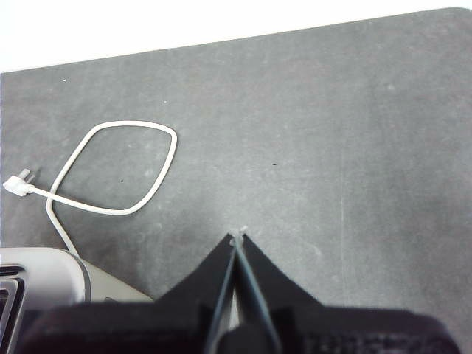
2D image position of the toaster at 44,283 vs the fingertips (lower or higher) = Lower.
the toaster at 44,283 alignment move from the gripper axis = 0.13 meters left, 0.08 meters down.
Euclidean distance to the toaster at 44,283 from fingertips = 0.17 meters.
